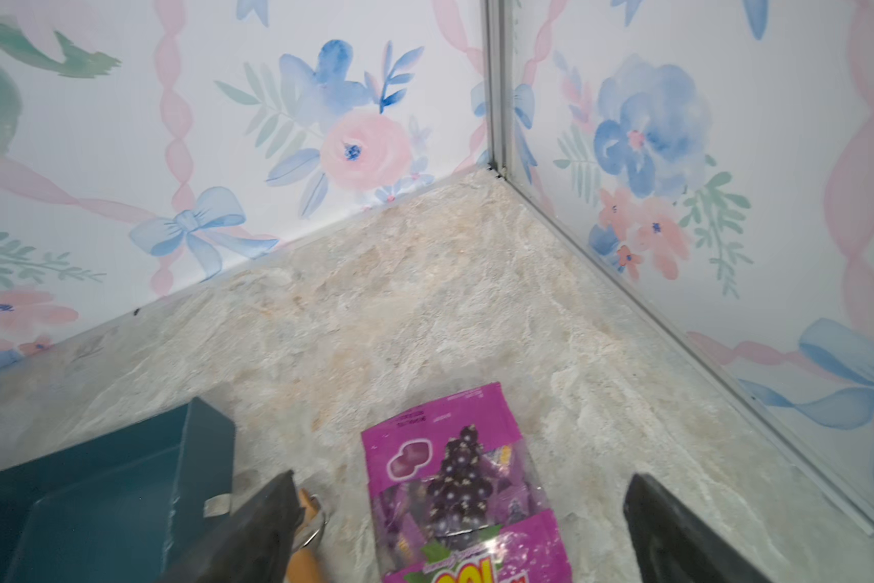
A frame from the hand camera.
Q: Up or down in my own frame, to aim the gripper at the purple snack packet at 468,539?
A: Down.
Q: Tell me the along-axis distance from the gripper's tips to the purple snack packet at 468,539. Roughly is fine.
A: 9 cm.
